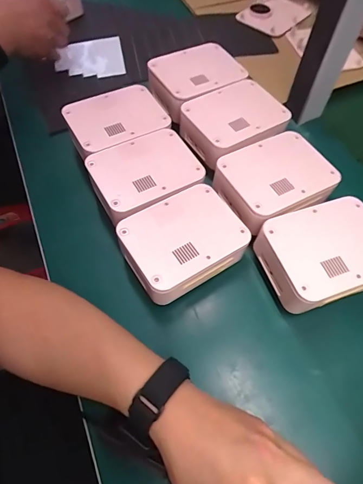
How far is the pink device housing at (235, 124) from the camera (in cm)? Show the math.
Edge pixels: (186, 142), (271, 95)
True size ≈ 13.4 cm
Size in the image = √((271 − 186)² + (142 − 95)²) = 97 px
Focal length ≈ 320 px
Distance = focal length × true size / size in the image = 320 × 13.4 / 97 = 44.2 cm
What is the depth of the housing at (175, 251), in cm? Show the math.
Edge pixels: (132, 270), (231, 210)
True size ≈ 13.2 cm
Size in the image = √((231 − 132)² + (270 − 210)²) = 116 px
Distance = focal length × true size / size in the image = 320 × 13.2 / 116 = 36.4 cm
